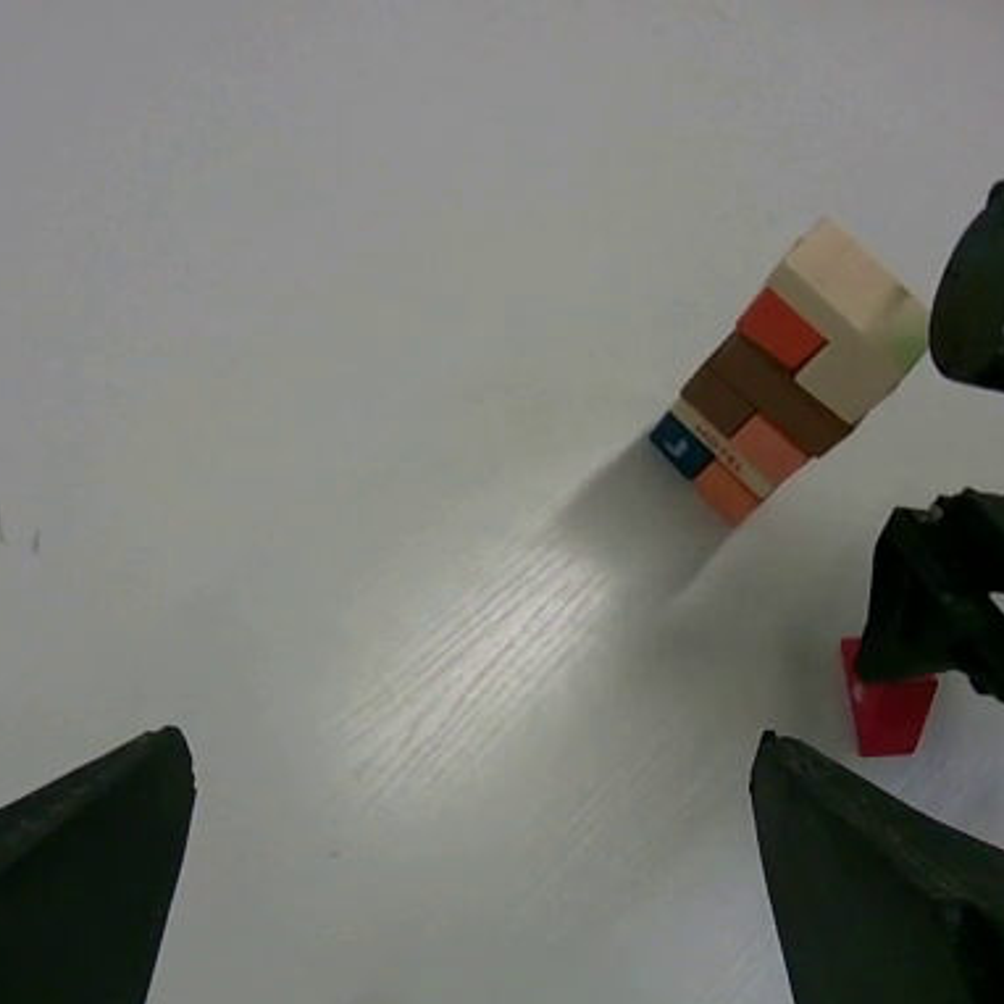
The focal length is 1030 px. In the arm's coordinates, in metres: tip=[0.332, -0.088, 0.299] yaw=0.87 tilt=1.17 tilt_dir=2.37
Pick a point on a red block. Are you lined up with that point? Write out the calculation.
Red block: pixel (887, 710)
Going straight down, the gripper lands at: (386, 881)
Error right in the picture ≈ 0.230 m
Error up in the picture ≈ 0.076 m
Picture right, in the arm's axes = (cos(yaw), sin(yaw)) = (cos(0.87), sin(0.87)) = (0.645, 0.764)
Picture up, in the arm's axes = (-sin(yaw), cos(yaw)) = (-0.764, 0.645)
Move = error right × picture right + error up × picture up = 0.230 × (0.645, 0.764) + 0.076 × (-0.764, 0.645) = (0.090, 0.225) m
Goal = tip + move = (0.332, -0.088) + (0.090, 0.225) = (0.422, 0.137) m
Length of the move = √(0.090² + 0.225²) = 0.242 m
Lined up (within 0.02 m)? 0.242 ≥ 0.02, so no
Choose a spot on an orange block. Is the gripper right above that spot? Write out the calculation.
Orange block: pixel (771, 321)
Going straight down, the gripper lands at: (386, 881)
Error right in the picture ≈ 0.135 m
Error up in the picture ≈ 0.199 m
Picture right, in the arm's axes = (cos(yaw), sin(yaw)) = (cos(0.87), sin(0.87)) = (0.645, 0.764)
Picture up, in the arm's axes = (-sin(yaw), cos(yaw)) = (-0.764, 0.645)
Move = error right × picture right + error up × picture up = 0.135 × (0.645, 0.764) + 0.199 × (-0.764, 0.645) = (-0.065, 0.231) m
Goal = tip + move = (0.332, -0.088) + (-0.065, 0.231) = (0.267, 0.143) m
Length of the move = √((-0.065)² + 0.231²) = 0.240 m
Lined up (within 0.02 m)? 0.240 ≥ 0.02, so no
